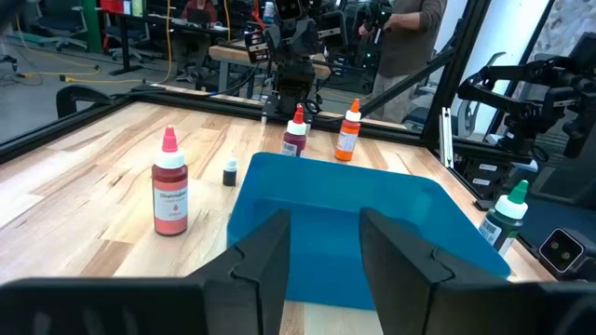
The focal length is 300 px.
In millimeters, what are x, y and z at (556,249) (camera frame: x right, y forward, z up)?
(325, 378, -101)

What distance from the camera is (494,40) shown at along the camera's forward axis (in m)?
2.366

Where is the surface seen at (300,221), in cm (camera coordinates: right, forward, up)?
(0.0, 39.6, -6.7)

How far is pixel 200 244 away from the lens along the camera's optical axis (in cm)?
32.6

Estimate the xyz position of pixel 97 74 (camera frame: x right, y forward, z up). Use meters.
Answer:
(-2.306, 3.394, 1.087)

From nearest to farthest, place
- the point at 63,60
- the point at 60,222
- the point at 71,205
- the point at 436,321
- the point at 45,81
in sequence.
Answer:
the point at 436,321, the point at 60,222, the point at 71,205, the point at 45,81, the point at 63,60

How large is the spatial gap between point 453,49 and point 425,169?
0.282 metres

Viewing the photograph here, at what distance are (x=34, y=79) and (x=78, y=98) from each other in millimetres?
3533

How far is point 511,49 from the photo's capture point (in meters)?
2.381

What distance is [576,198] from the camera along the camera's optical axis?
1.429 metres

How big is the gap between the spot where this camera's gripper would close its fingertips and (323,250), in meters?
0.253

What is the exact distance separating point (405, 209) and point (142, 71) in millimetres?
4128

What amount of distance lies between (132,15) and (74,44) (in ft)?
4.476

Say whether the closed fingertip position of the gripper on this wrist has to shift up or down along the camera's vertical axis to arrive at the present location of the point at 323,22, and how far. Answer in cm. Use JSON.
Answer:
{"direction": "up", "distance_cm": 28.0}

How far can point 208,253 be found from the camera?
0.315 m

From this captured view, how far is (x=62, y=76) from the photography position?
10.428ft

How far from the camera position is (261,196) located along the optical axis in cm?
42.5

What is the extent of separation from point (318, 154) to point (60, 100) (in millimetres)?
520

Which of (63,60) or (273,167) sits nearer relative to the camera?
(273,167)

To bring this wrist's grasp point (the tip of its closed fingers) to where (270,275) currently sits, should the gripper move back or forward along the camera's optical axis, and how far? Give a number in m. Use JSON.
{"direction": "back", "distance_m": 0.039}

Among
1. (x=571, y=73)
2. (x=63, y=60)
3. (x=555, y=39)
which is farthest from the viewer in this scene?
(x=63, y=60)

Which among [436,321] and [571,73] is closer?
[436,321]

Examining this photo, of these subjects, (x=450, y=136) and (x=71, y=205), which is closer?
(x=71, y=205)

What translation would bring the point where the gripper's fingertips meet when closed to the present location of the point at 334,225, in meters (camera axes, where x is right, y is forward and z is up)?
(0.036, 0.292, -0.054)

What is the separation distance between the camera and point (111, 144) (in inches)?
19.57

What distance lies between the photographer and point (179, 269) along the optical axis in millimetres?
291

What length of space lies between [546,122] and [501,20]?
2.151 m
